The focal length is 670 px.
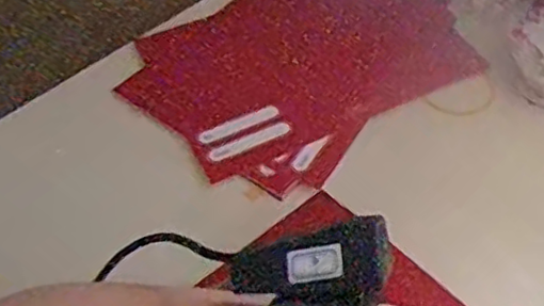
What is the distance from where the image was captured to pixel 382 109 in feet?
1.745

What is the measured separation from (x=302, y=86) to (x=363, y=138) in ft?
0.243

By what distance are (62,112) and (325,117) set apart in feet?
0.685

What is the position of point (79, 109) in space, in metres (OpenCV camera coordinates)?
(-0.151, -0.036, 0.556)

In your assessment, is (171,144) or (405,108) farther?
(171,144)

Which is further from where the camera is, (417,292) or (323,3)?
(323,3)

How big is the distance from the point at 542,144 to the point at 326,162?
0.173m

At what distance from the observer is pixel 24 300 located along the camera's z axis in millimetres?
389

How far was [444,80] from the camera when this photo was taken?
0.551 metres

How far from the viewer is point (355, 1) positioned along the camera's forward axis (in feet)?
1.950

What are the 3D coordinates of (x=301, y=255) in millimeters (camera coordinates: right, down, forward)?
(14, 45, 303)

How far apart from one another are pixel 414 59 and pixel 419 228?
0.148 meters

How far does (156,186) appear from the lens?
62.6cm

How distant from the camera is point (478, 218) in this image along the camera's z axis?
0.512 meters

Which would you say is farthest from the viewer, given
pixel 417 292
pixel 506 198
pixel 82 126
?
pixel 82 126

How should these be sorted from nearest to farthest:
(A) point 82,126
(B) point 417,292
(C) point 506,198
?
(B) point 417,292 → (C) point 506,198 → (A) point 82,126

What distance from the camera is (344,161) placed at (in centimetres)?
49.5

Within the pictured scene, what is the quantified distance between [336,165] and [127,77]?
0.619 ft

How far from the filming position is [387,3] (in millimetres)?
598

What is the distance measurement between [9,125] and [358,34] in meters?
0.286

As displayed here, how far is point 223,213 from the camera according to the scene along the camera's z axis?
49.6cm

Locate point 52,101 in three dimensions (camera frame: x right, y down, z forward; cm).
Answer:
(-17.1, -4.1, 55.2)

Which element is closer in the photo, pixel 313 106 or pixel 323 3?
pixel 313 106
